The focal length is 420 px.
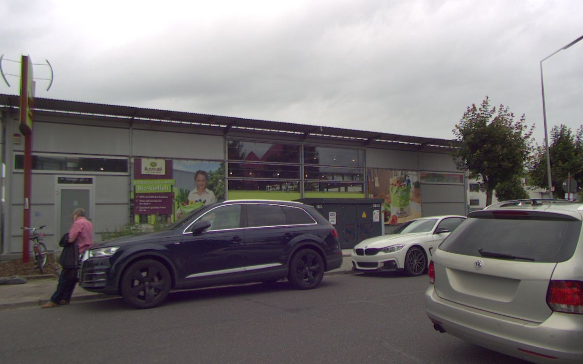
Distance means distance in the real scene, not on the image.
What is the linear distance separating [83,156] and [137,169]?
187 cm

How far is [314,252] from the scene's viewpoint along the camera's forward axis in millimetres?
8124

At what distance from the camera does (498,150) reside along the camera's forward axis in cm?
2035

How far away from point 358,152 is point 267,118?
6.32 meters

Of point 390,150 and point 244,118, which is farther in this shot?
point 390,150

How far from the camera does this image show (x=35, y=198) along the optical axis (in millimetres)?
13823

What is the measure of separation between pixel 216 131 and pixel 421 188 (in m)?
12.1

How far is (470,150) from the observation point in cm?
1963

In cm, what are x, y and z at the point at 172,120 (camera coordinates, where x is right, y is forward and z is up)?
(-463, 1603, 227)

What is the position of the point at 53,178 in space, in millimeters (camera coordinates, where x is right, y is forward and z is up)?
(-8163, 14082, 114)

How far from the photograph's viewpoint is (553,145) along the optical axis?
27.0m

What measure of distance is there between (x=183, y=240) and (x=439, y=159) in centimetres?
1997

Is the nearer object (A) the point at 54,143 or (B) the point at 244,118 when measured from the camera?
(A) the point at 54,143

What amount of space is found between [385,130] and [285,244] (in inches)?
536

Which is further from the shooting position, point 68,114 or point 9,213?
point 68,114

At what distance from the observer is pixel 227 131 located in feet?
57.3

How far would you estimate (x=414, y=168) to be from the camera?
74.8 feet

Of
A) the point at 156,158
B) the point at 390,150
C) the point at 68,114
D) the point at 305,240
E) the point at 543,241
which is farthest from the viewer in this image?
the point at 390,150

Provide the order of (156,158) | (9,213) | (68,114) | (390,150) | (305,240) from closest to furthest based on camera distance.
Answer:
1. (305,240)
2. (9,213)
3. (68,114)
4. (156,158)
5. (390,150)

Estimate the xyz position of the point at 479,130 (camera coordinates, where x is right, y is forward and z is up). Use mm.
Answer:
(9028, 20172, 2376)

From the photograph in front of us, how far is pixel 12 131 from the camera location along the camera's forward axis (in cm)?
1355

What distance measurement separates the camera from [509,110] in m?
21.2

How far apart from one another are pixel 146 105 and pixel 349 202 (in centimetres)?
809
